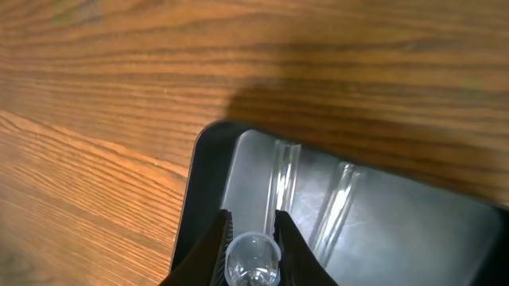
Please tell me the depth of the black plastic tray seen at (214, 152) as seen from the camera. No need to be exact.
~17 centimetres.
